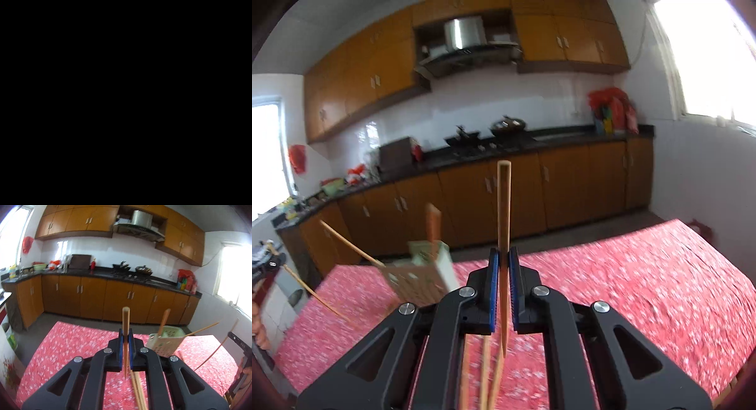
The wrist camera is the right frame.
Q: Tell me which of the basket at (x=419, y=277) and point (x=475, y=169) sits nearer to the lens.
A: The basket at (x=419, y=277)
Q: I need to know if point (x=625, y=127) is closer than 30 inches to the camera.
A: No
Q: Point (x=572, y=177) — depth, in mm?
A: Around 1471 millimetres
